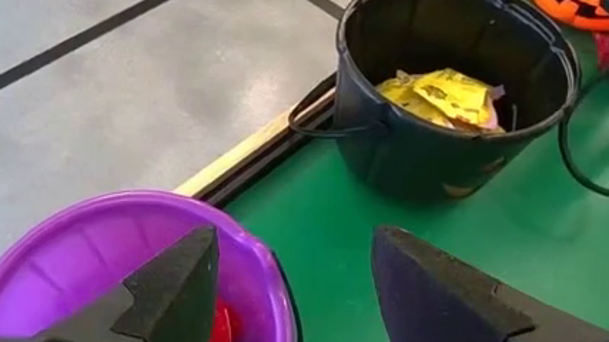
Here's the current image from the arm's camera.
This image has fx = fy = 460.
**Question:** How much farther than the purple bucket @ x=86, y=264 is the surface at x=572, y=104 from the camera, in cm?
**Answer:** 5.1 cm

**Question:** Next: the surface at x=101, y=153 or the surface at x=96, y=244, which is closer to the camera?
**Answer:** The surface at x=96, y=244

**Question:** Between the surface at x=595, y=7 and the surface at x=458, y=220, what's closest to the camera?
**Answer:** The surface at x=458, y=220

**Question:** Need the farther of the surface at x=89, y=54 and the surface at x=178, y=324 from the camera.
**Answer:** The surface at x=89, y=54

**Question:** If I drew a straight line from the surface at x=572, y=104 to the purple bucket @ x=86, y=264, how long would it be, in cm?
**Answer:** 33.6 cm

**Question:** How long would a straight line from the surface at x=178, y=324 to the surface at x=89, y=54 be, in cm?
**Answer:** 184.2 cm

